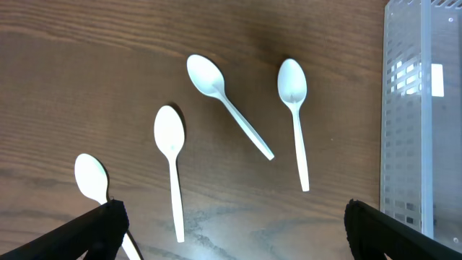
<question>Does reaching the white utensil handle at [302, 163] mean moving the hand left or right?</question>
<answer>right</answer>
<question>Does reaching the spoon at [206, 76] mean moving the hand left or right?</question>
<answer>left</answer>
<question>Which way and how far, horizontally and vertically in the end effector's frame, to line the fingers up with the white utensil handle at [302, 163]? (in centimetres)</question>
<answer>right by 8.9 centimetres, down by 9.7 centimetres</answer>
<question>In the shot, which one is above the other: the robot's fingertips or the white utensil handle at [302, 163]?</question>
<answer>the white utensil handle at [302, 163]</answer>
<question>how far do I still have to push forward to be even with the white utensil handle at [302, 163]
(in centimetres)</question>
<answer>17.9 centimetres</answer>
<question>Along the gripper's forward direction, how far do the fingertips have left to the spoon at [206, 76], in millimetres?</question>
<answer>237 millimetres</answer>
